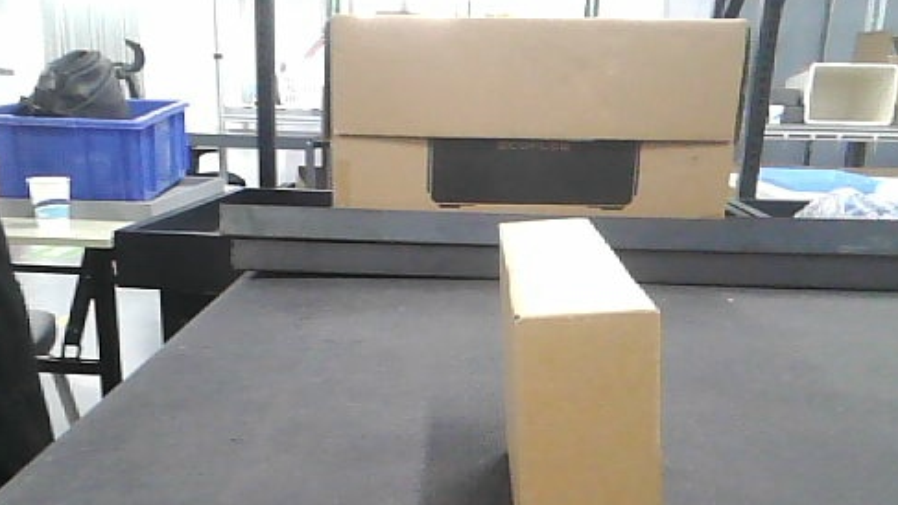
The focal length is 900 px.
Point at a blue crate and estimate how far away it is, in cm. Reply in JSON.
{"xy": [85, 144], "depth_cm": 182.8}
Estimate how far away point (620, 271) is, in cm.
39.6
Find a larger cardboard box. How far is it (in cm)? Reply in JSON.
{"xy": [537, 118], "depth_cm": 105.9}
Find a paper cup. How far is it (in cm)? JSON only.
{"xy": [50, 194], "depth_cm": 173.5}
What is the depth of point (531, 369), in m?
0.343
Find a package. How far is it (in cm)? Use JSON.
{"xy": [579, 421], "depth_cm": 34.7}
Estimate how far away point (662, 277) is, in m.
1.081
